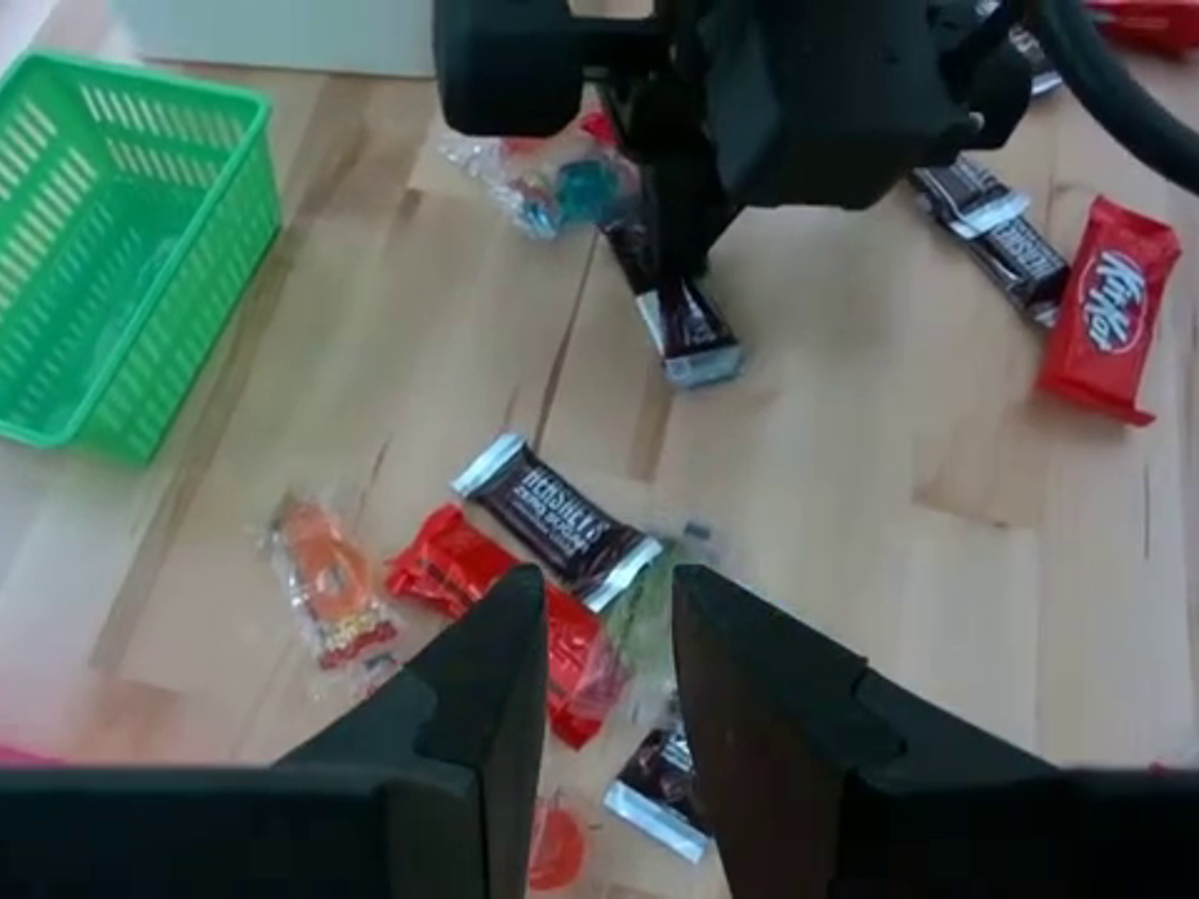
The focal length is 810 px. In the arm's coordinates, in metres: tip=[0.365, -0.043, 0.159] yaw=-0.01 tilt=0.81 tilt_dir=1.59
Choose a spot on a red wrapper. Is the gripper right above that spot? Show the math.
Red wrapper: at (1097, 348)
Going straight down, the gripper lands at: (587, 745)
Gap right in the image ~ 0.186 m
Gap up in the image ~ 0.131 m
Image right, in the arm's axes = (cos(yaw), sin(yaw)) = (cos(-0.01), sin(-0.01)) = (1.000, -0.010)
Image up, in the arm's axes = (-sin(yaw), cos(yaw)) = (0.010, 1.000)
Move = gap right * image right + gap up * image up = 0.186 * (1.000, -0.010) + 0.131 * (0.010, 1.000) = (0.187, 0.129) m
New position = tip + move = (0.365, -0.043) + (0.187, 0.129) = (0.552, 0.086) m
Distance to move = sqrt(0.187**2 + 0.129**2) = 0.227 m
Lined up (within 0.02 m)? 0.227 >= 0.02, so no
